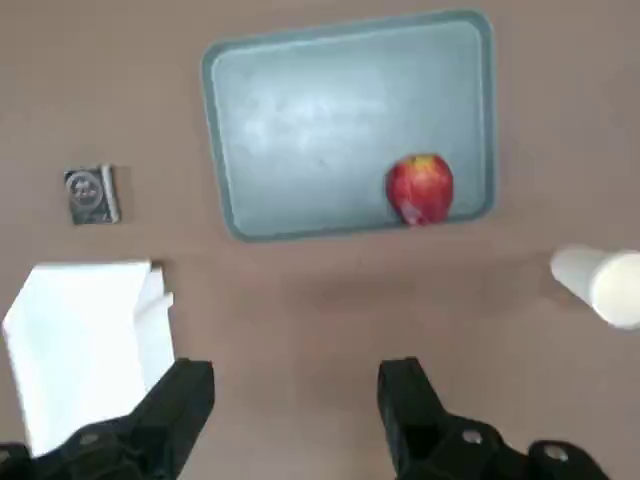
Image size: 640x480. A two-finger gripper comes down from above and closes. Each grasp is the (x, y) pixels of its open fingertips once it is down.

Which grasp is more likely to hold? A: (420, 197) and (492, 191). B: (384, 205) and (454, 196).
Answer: B

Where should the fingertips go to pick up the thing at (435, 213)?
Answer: [[383, 198], [454, 184]]

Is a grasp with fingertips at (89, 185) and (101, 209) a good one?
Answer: No

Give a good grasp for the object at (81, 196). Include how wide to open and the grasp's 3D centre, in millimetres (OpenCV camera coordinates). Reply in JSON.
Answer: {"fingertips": [[77, 166], [112, 227]], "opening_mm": 90, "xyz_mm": [-304, -62, 513]}

